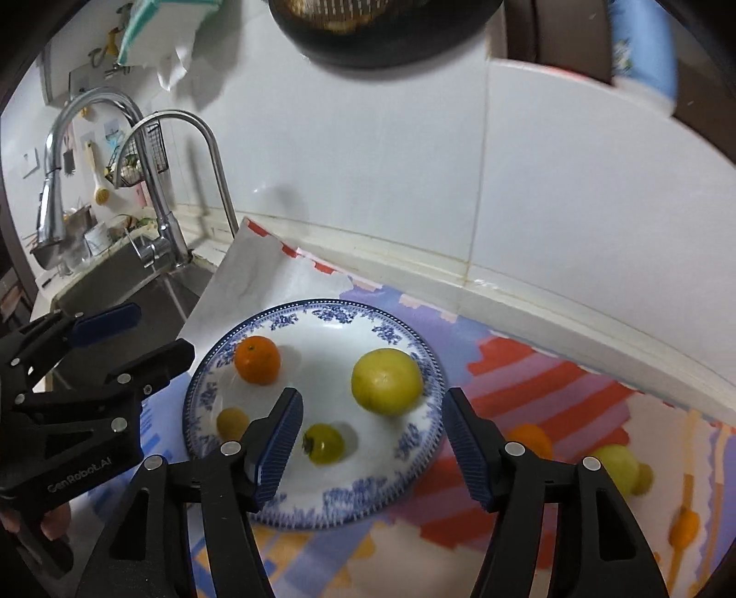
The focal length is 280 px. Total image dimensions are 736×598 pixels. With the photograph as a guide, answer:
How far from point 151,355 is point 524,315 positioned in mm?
274

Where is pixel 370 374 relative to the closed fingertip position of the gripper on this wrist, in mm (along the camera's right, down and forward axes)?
(-2, 2, 60)

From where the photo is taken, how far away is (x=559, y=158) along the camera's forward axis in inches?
5.85

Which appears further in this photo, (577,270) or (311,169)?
(311,169)

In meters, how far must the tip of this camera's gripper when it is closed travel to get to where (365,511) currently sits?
0.08

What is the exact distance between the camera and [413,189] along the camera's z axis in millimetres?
237

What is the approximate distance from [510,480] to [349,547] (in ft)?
0.43

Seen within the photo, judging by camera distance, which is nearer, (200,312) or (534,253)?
(534,253)

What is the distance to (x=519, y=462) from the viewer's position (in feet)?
0.22

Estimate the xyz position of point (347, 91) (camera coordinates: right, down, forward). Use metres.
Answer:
(-0.023, -0.208, 0.200)

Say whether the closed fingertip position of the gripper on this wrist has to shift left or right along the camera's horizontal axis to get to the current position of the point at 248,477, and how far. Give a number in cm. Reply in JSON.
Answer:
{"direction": "left", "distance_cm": 3.7}

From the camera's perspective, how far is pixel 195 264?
441mm

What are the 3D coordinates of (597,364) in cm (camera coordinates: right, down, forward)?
(21.4, 4.5, 20.5)

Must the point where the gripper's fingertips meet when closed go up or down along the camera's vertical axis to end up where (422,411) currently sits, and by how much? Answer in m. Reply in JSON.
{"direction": "down", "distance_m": 0.033}

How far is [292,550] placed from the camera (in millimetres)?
131

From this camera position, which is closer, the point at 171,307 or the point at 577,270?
the point at 577,270

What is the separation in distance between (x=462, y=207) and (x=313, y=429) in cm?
20.9

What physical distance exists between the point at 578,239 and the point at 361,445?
0.755ft

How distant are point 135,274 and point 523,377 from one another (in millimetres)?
712

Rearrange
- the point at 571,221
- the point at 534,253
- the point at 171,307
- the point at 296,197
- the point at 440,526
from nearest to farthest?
the point at 440,526
the point at 571,221
the point at 534,253
the point at 296,197
the point at 171,307

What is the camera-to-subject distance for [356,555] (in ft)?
0.43

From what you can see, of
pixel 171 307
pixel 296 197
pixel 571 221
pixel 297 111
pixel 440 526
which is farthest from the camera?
pixel 171 307

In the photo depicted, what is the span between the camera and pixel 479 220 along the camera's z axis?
0.722 feet

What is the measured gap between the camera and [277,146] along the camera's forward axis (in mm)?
284

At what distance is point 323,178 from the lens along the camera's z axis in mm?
282

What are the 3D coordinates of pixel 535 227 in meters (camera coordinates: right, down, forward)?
(0.132, -0.072, 0.194)

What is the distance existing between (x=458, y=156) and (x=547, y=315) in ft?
0.52
